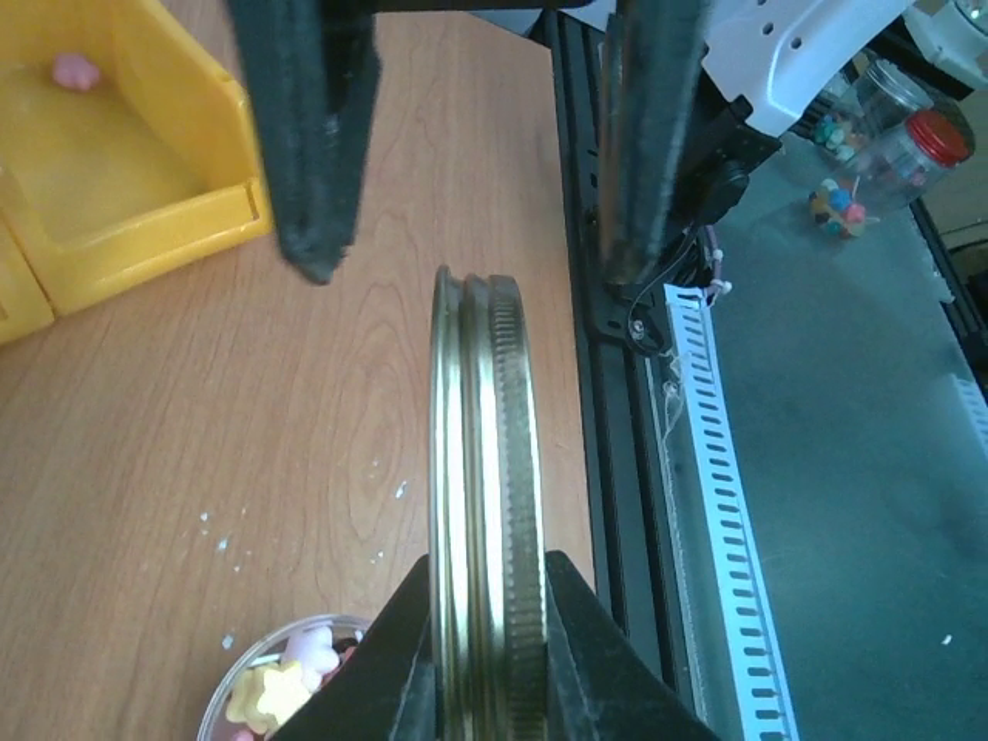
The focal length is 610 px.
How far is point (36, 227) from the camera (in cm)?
24.4
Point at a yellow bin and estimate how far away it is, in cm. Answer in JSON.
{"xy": [131, 176], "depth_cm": 33.8}
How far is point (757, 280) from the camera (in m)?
0.554
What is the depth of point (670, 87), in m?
0.082
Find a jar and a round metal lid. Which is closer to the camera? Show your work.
Jar: pixel (889, 173), depth ≈ 62.2 cm
Round metal lid: pixel (485, 517), depth ≈ 6.7 cm
Compare the depths: 6.7 < 62.2
Closer to the camera: round metal lid
